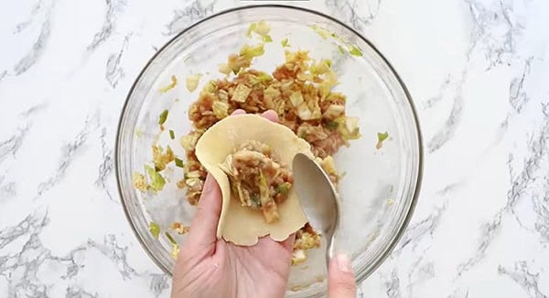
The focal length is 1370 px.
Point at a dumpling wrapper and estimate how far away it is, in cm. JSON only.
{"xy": [232, 208], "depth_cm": 106.1}
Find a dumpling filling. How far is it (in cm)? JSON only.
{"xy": [258, 178], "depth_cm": 105.3}
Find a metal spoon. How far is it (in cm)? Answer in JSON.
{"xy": [317, 199], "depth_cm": 103.9}
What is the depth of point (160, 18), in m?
1.123
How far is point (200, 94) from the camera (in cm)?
109.4
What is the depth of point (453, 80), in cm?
111.8
